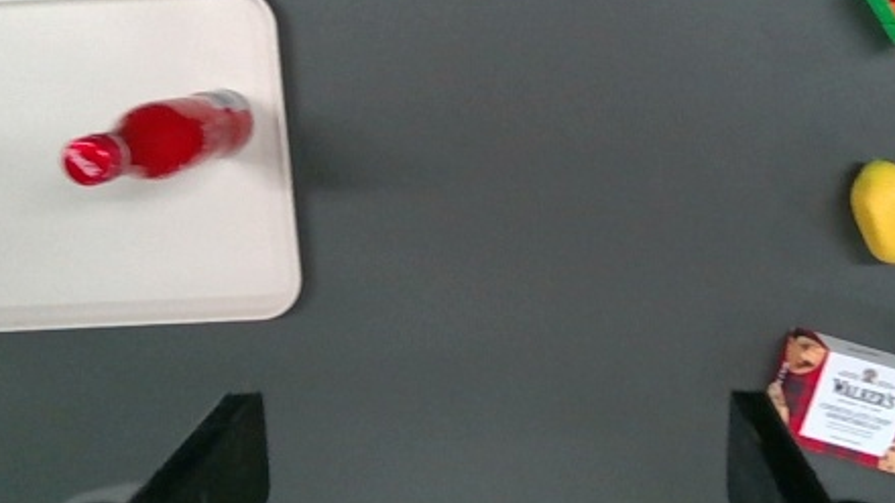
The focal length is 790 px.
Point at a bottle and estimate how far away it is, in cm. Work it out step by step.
Pixel: (159, 137)
Endpoints: (146, 103), (169, 173)
Span in the image = √((169 − 146)² + (173 − 103)²) = 74 px
Real span ≈ 4.8 cm
Depth = focal length × real span / span in the image = 790 × 4.8 / 74 = 51.2 cm
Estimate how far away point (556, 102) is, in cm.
62.3
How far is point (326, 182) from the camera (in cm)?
62.9
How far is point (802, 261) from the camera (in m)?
0.642
